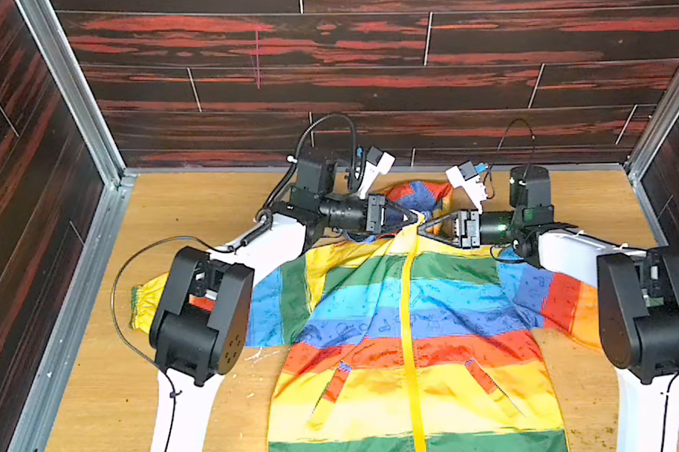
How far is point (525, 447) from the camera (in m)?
0.85
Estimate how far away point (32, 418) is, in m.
0.92
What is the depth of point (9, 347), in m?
0.90
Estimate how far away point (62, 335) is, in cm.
102.2
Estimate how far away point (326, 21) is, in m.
0.96
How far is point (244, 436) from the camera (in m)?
0.86
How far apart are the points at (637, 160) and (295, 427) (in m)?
0.94
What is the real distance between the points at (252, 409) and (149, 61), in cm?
66.8
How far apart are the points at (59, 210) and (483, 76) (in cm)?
85.9
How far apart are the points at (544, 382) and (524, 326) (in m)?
0.10
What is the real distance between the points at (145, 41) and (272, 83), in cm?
24.0
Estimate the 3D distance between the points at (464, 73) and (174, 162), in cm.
66.5
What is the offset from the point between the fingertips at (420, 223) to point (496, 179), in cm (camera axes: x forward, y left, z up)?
-1.2, -12.4, 7.4
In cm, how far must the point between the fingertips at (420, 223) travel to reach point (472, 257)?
16.4
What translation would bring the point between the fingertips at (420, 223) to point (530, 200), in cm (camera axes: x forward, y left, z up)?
-7.2, -16.1, 3.7
